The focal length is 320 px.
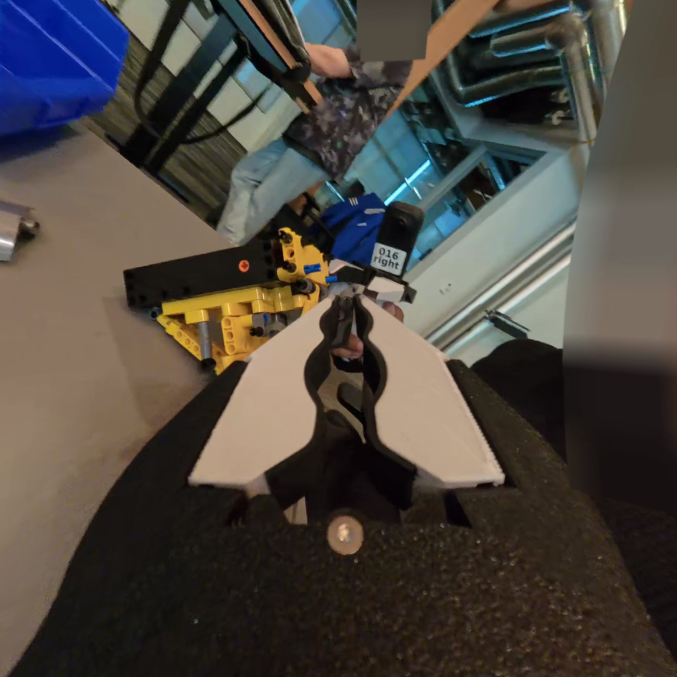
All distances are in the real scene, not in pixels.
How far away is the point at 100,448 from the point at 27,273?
11.0cm

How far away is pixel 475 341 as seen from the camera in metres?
2.877

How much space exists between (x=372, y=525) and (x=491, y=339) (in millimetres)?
3044

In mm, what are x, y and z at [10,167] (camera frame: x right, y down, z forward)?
(-223, -117, 222)

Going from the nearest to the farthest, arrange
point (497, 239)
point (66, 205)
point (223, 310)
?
1. point (223, 310)
2. point (66, 205)
3. point (497, 239)

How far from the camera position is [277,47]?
3.651 ft

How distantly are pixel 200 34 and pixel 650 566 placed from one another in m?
7.184

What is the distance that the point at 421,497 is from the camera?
0.064m

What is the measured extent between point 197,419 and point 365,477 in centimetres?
33.3

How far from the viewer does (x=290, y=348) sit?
0.101m

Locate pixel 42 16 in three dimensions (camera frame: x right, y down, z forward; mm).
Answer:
(-256, -279, 278)

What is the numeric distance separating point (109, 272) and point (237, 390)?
205mm

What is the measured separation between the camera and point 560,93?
2.513 metres

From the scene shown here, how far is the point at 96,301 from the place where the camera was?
0.203 m

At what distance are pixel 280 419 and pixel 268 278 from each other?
0.390 feet

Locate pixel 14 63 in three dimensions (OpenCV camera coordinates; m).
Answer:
(-0.289, -0.246, 0.288)

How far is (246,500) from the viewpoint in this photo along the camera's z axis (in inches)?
2.50

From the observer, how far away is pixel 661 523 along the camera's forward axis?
220 millimetres

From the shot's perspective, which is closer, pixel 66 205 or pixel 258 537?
pixel 258 537

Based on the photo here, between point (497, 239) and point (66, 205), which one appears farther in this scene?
point (497, 239)

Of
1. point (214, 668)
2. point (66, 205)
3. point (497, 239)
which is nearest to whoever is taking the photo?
point (214, 668)

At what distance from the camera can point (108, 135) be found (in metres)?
2.050
